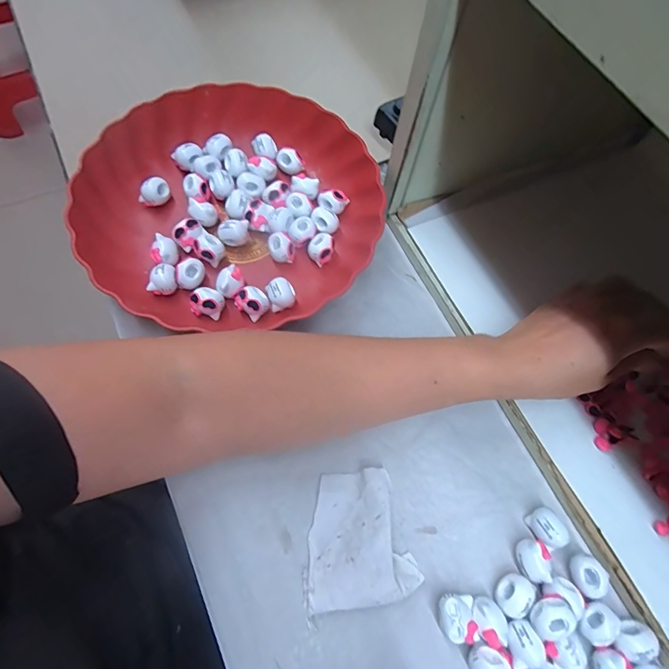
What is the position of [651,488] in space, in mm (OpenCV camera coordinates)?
(227, 110, 287)

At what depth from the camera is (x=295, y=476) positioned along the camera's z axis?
0.957ft

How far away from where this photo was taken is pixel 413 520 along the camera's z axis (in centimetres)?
28.8

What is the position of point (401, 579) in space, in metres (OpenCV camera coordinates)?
(0.044, 0.162, 0.266)

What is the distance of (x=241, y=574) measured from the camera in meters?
0.266

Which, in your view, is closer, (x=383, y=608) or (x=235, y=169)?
(x=383, y=608)

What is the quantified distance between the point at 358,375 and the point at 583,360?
0.138m

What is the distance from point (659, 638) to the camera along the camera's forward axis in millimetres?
255

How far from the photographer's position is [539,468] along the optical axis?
0.303m

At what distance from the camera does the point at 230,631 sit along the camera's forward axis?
254mm

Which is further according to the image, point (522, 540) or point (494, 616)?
point (522, 540)

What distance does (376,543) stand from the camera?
26.7 centimetres

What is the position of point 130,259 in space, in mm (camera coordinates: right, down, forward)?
(-173, -64, 340)

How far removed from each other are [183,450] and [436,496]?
0.183 metres

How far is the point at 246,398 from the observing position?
0.235 metres

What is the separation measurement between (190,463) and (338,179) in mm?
280

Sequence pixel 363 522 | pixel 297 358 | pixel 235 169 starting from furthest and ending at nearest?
pixel 235 169, pixel 363 522, pixel 297 358

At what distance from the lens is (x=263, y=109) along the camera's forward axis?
14.98 inches

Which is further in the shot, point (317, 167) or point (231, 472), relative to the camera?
point (317, 167)

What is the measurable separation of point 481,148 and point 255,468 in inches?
12.27

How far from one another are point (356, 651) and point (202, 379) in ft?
0.653

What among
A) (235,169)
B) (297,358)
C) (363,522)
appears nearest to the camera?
(297,358)

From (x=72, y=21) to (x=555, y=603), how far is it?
1421 mm
